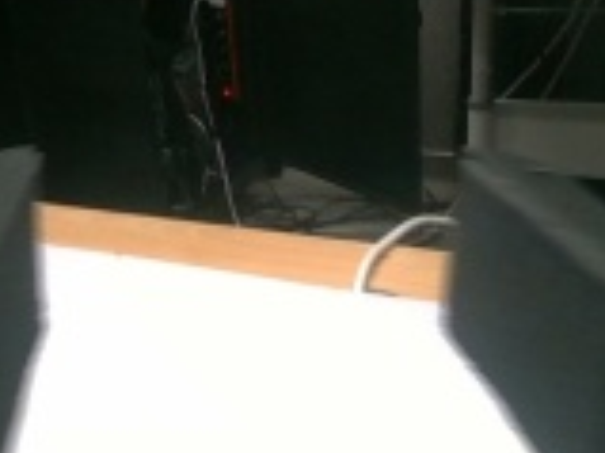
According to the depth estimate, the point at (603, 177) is 5.9 feet from the camera.
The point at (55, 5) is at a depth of 5.3 feet.
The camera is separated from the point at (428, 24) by 6.4 feet.
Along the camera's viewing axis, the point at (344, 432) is 1.2 feet out.
